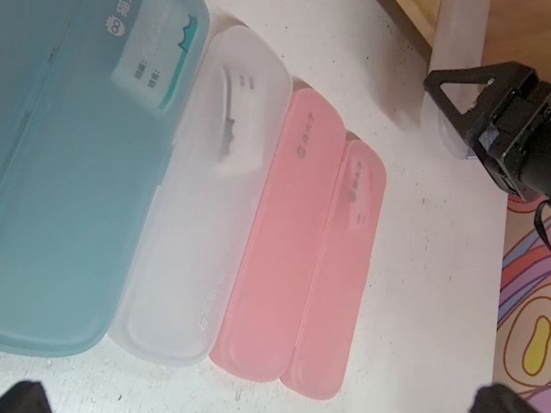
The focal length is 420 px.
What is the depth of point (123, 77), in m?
0.24
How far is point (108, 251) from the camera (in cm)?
23.0
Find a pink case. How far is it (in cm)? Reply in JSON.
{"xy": [258, 331], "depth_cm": 31.2}
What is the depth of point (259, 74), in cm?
31.4
